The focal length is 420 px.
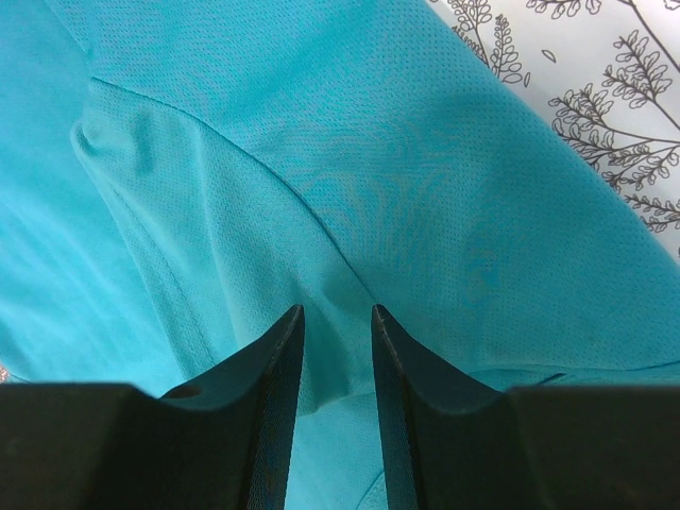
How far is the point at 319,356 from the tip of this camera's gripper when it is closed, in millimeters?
30

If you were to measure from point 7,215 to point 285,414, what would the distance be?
0.793 ft

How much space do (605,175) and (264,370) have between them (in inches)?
4.39

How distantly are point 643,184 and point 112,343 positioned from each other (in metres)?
0.267

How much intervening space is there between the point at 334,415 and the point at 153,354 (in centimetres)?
11.3

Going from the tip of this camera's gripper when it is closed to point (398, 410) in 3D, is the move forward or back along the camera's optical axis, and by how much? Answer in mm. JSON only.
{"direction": "back", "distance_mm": 74}

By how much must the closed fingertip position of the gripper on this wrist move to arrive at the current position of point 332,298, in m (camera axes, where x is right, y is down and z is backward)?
(-0.002, -0.004, -0.013)

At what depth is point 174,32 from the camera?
0.492 feet

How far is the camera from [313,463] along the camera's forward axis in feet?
0.703

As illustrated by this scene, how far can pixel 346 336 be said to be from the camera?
16.7cm

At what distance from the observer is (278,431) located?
0.293ft

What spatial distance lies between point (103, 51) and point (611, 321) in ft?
0.655

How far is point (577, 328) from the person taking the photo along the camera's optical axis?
5.13 inches

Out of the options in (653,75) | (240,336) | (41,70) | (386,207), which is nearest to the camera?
(653,75)

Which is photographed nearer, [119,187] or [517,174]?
[517,174]

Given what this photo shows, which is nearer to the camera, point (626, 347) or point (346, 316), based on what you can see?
point (626, 347)

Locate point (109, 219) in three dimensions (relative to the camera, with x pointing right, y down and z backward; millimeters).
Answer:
(-115, -20, -207)

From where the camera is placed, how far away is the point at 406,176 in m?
0.140

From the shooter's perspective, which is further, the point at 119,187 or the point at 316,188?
the point at 119,187

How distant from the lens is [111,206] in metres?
0.198

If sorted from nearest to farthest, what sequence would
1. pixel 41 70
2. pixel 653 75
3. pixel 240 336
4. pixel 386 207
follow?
pixel 653 75
pixel 386 207
pixel 240 336
pixel 41 70

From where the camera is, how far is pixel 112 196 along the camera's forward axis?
192 millimetres

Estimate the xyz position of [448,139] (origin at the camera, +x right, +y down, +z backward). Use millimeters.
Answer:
(34, -37, -130)

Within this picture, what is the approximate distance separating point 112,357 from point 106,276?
5.7cm

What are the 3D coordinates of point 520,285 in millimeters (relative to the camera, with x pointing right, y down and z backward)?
(59, 8, -136)

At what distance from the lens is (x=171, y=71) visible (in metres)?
0.155

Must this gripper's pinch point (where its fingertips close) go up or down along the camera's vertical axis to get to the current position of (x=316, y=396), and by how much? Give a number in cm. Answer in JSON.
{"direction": "down", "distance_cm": 3.8}
